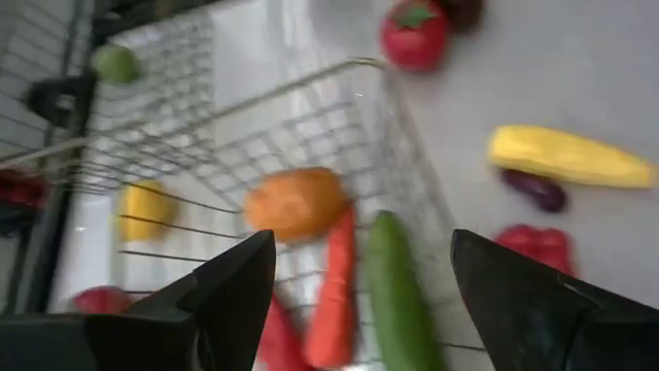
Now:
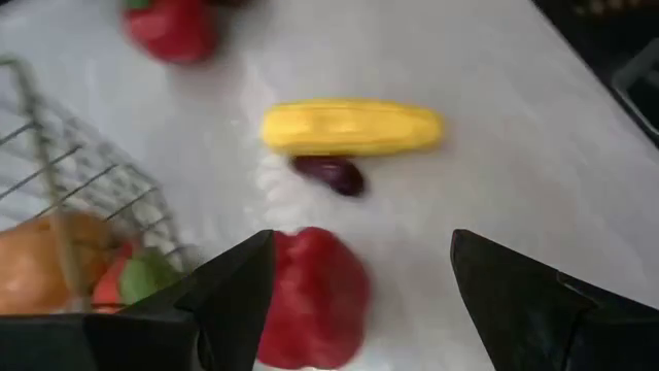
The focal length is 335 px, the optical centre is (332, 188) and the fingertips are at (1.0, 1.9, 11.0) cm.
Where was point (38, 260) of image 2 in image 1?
[306, 198]
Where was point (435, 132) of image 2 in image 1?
[647, 178]
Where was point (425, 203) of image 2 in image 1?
[620, 234]
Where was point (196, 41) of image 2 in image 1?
[428, 56]
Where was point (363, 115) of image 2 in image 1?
[587, 151]
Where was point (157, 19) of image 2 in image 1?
[417, 37]
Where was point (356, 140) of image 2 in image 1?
[573, 169]
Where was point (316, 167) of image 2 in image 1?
[526, 182]
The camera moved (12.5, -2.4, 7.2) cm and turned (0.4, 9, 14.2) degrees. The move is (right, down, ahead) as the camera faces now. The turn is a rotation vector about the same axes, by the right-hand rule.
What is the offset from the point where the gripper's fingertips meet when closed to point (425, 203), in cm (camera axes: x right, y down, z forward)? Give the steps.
In image 1: (620, 234)
Lens distortion: small
With the camera's turn undone = (620, 234) rotated by (-0.4, -9, -14.2) degrees = (542, 173)
Parallax in x = 542 − 425 = 117 px
Pixels from centre = 542 − 332 = 210 px
Depth = (focal length × move right − pixels from centre × move ahead) / parallax = (335 × 12.5 − 210 × 7.2) / 117 = (4187.5 − 1512) / 117 = 2675.5 / 117 = 22.9 cm
Right of the camera = (x − centre x) × depth / focal length = (425 − 332) × 22.9 / 335 = 6.4 cm
Down from the camera = (y − centre y) × depth / focal length = (203 − 188) × 22.9 / 335 = 1.0 cm
From the fingertips = (right, down, depth) − fingertips = (6.4, 1.0, 22.9) − (1.0, 1.9, 11.0) = (5.4, -0.9, 11.9) cm
Would the fingertips close on that exact spot? no
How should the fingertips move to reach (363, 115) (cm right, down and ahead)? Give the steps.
In image 1: (587, 151)
Lens distortion: small
With the camera's turn undone = (587, 151) rotated by (-0.4, -9, -14.2) degrees = (498, 107)
Parallax in x = 498 − 363 = 135 px
Pixels from centre = 498 − 332 = 166 px
Depth = (focal length × move right − pixels from centre × move ahead) / parallax = (335 × 12.5 − 166 × 7.2) / 135 = (4187.5 − 1195.2) / 135 = 2992.3 / 135 = 22.2 cm
Right of the camera = (x − centre x) × depth / focal length = (363 − 332) × 22.2 / 335 = 2.1 cm
Down from the camera = (y − centre y) × depth / focal length = (115 − 188) × 22.2 / 335 = -4.8 cm
From the fingertips = (right, down, depth) − fingertips = (2.1, -4.8, 22.2) − (1.0, 1.9, 11.0) = (1.1, -6.7, 11.2) cm
Would the fingertips close on that exact spot? no
